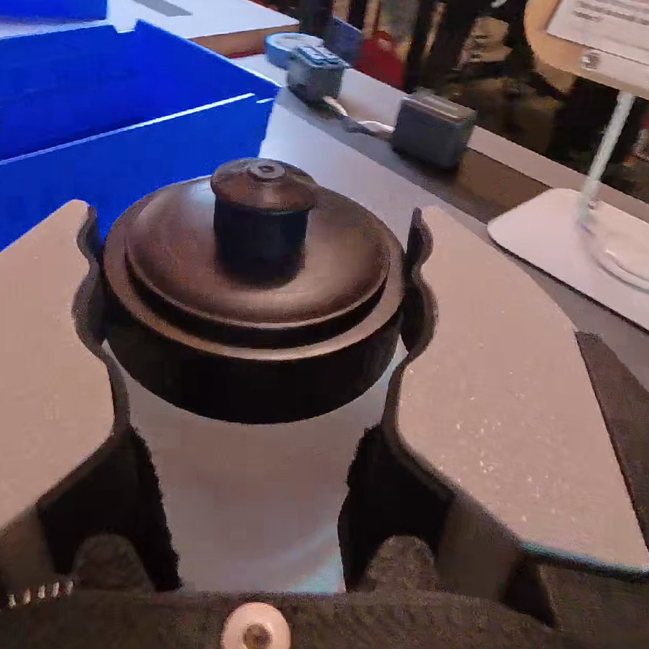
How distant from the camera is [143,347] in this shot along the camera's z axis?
0.346 ft

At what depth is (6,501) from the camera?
0.064 metres

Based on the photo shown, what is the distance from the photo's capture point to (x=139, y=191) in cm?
41.8

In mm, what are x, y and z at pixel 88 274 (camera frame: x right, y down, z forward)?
(-42, -9, 96)

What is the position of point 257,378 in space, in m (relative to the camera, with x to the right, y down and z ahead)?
(-0.013, 0.009, 0.104)

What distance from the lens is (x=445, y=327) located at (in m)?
0.094

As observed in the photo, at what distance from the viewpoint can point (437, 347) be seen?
0.090 metres

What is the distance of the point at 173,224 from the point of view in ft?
0.392

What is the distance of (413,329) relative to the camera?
10.2 cm

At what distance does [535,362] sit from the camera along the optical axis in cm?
9.0

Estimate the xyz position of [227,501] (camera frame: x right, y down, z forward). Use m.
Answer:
(-0.052, 0.088, 0.307)

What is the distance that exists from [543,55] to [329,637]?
52.3 cm

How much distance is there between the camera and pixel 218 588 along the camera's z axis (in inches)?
10.93
